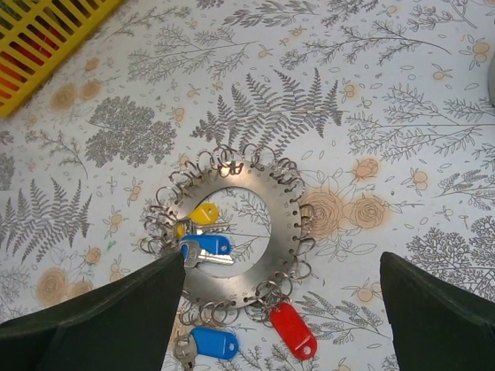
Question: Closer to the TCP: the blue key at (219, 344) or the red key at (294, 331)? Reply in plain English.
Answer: It would be the red key.

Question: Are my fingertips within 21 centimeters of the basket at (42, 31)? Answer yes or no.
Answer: No

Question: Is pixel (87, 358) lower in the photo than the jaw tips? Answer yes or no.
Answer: Yes.

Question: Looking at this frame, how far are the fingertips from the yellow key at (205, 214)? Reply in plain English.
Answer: Looks like 19.6 centimeters.

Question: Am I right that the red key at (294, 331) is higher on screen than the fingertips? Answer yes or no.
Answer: No.

